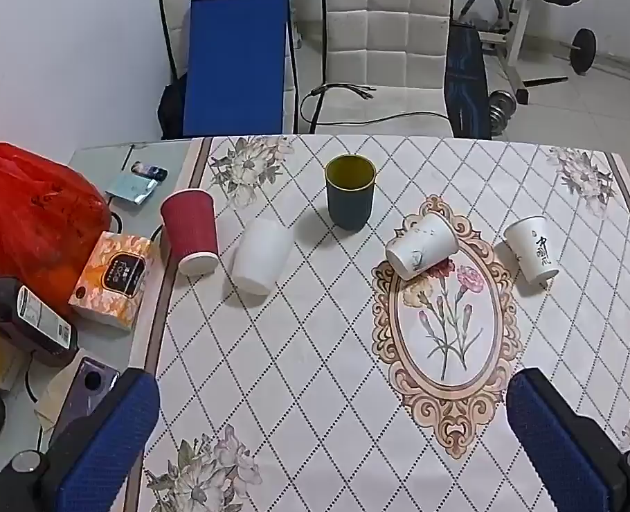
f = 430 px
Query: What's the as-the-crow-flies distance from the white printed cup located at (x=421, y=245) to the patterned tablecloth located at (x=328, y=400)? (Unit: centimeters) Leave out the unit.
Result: 24.1
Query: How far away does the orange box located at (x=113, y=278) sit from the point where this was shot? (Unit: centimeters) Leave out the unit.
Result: 57.4
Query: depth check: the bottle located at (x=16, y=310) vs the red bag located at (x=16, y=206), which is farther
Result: red bag
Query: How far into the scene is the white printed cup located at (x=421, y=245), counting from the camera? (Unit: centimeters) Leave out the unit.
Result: 56.9
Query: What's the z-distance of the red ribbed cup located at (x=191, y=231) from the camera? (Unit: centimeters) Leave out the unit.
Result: 59.5
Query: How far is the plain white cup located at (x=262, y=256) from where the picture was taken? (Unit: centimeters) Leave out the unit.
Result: 57.5
